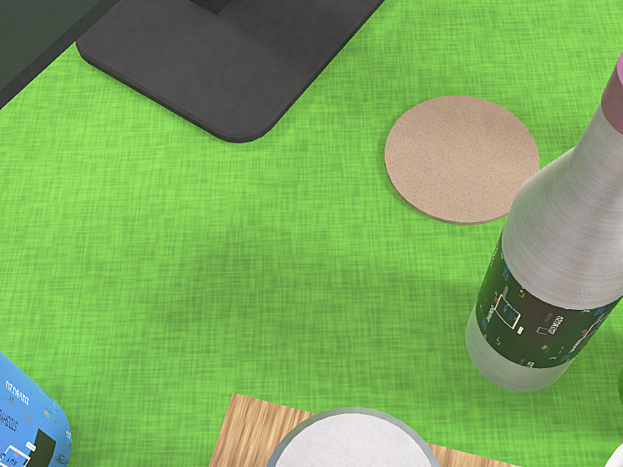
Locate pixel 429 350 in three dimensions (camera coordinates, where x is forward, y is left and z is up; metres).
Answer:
(0.441, -0.068, -0.067)

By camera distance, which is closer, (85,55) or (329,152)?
(329,152)

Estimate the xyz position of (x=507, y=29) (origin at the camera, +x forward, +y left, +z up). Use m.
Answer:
(0.557, -0.142, 0.147)

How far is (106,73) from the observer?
546 millimetres

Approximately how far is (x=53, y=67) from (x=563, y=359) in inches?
15.73

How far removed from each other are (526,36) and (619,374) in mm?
254

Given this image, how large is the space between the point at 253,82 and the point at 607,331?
0.278 meters

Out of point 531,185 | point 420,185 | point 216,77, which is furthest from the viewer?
point 216,77

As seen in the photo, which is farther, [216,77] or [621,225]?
[216,77]

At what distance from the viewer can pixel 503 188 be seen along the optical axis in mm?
487

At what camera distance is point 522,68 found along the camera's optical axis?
1.767ft

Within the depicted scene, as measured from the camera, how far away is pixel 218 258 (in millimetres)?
474

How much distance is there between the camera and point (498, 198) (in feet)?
1.586

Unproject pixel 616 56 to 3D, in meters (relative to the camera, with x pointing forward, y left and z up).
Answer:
(0.541, -0.215, 0.125)

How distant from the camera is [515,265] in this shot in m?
0.329

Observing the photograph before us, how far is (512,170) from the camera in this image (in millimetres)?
493

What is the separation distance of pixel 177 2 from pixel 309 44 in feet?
0.350

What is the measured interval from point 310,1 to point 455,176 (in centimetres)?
17.7

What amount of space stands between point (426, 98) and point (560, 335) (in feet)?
0.748

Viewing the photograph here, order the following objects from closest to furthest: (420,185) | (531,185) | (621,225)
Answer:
(621,225), (531,185), (420,185)

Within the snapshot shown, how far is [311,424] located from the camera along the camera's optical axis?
31.1 cm

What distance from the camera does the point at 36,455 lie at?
0.372m
